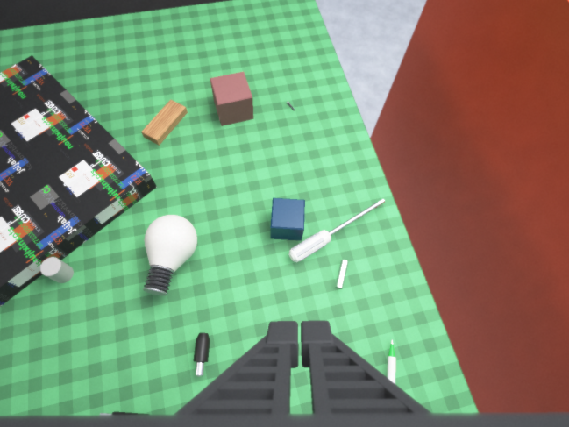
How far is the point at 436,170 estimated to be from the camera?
0.823m

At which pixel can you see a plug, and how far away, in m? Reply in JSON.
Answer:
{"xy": [201, 353], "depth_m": 0.394}

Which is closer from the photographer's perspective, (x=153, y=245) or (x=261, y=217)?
(x=153, y=245)

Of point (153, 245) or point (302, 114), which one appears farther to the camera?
point (302, 114)

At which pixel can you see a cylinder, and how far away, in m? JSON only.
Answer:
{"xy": [56, 270], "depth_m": 0.406}

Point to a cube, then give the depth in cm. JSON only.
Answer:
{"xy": [232, 98], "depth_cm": 49.0}

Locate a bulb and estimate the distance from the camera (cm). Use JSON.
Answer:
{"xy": [167, 250], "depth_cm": 40.2}

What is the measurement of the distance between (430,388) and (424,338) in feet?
0.164

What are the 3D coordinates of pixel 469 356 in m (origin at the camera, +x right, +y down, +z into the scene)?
(0.395, 0.305, 0.842)

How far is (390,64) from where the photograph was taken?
1.559m

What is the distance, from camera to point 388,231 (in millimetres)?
473

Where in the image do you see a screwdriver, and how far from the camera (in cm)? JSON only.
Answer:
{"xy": [323, 237], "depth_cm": 44.9}

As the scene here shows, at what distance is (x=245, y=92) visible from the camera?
495mm

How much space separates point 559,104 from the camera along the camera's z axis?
0.504 m

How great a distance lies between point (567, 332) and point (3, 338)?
715 millimetres

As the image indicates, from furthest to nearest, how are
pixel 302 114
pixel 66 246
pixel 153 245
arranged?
pixel 302 114 → pixel 66 246 → pixel 153 245

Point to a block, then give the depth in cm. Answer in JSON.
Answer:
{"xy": [288, 219], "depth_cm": 43.4}

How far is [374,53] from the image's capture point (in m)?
1.581

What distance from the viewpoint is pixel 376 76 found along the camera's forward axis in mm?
1530

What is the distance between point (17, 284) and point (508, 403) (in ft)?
2.697

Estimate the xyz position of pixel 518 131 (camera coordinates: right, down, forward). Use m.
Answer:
(0.344, -0.121, 0.580)

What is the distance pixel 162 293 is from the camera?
0.399m

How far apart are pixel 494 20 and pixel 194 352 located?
0.613m
